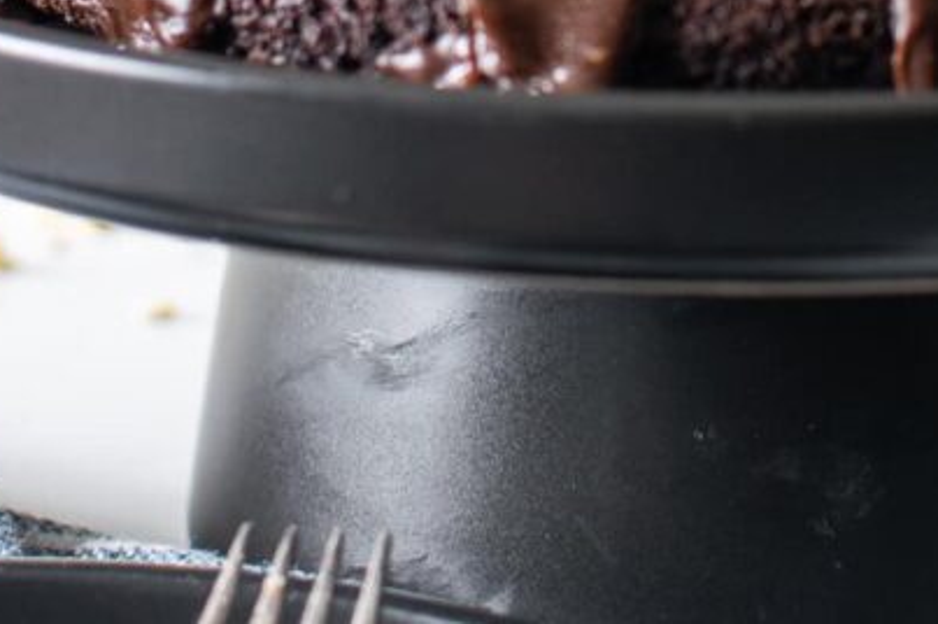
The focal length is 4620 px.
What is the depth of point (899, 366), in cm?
68.5
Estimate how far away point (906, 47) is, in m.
0.621
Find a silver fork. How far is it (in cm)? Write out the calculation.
Location: (280, 583)
Endpoints: (210, 590), (385, 578)
Apparent size = sqrt((385 - 210)^2 + (590 - 578)^2) = 175 px
Real size ≈ 2.4 cm
Distance from the camera = focal length * real size / apparent size = 4620 * 2.4 / 175 = 63.4 cm
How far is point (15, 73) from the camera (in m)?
0.614
